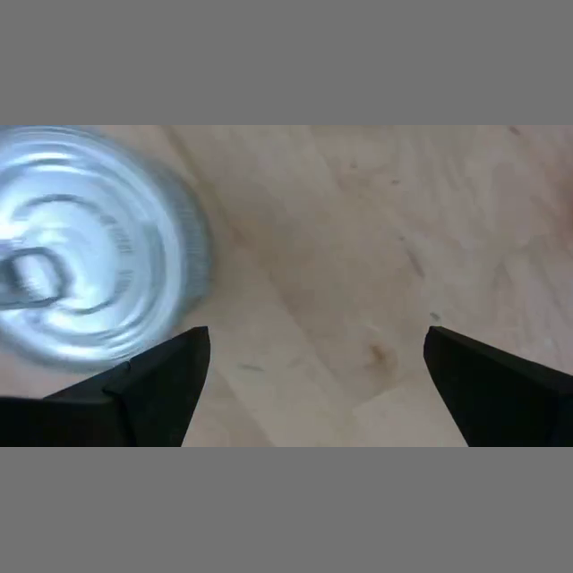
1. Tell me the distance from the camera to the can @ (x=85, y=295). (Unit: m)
0.10
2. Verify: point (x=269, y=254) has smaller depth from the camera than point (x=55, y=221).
No.
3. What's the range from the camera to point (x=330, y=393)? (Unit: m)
0.14
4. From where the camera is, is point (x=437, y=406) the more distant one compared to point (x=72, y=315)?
Yes.
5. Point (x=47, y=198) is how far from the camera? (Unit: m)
0.09
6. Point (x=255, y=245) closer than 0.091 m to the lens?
No.
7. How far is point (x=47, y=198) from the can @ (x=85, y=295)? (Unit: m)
0.03
